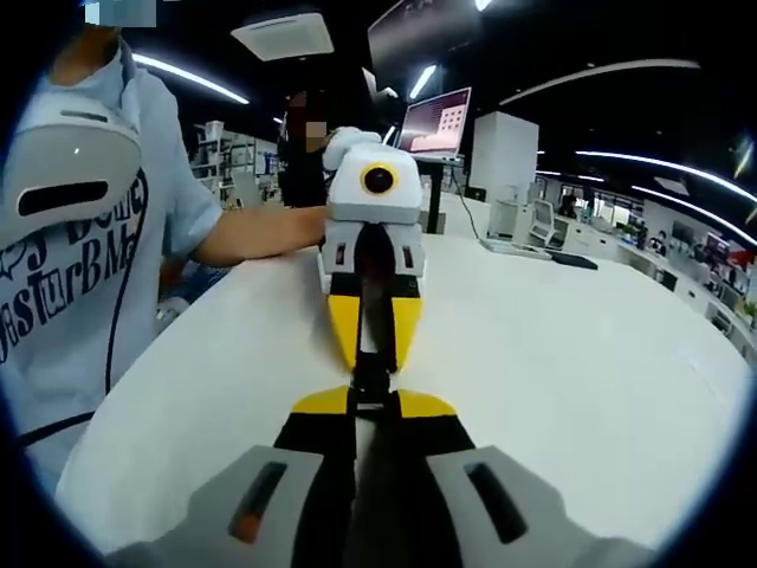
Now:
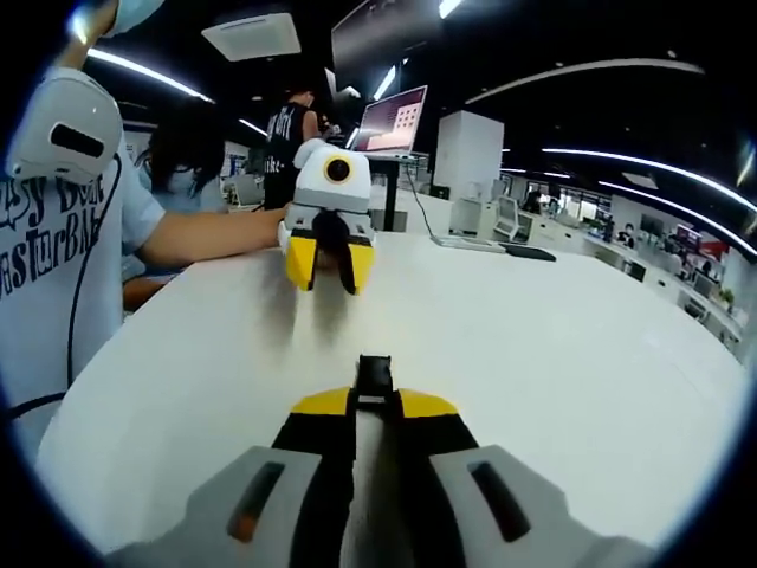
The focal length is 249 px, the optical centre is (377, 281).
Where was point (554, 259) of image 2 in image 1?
[595, 268]
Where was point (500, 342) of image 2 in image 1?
[560, 352]
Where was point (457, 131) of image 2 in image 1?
[492, 133]
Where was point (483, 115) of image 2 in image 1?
[517, 116]
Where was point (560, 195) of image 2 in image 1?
[593, 199]
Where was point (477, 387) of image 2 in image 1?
[545, 395]
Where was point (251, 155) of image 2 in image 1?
[283, 152]
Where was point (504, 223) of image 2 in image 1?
[540, 227]
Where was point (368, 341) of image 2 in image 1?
[442, 349]
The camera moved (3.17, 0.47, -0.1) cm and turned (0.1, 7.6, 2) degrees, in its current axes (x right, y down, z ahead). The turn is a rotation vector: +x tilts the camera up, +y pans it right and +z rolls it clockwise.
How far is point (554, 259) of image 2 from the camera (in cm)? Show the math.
Same point in image 1: (595, 268)
Lens distortion: too large to triangulate
Depth ~ 47.8 cm
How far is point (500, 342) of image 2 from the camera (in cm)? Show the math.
Same point in image 1: (560, 352)
Lens distortion: too large to triangulate
Depth ~ 17.9 cm
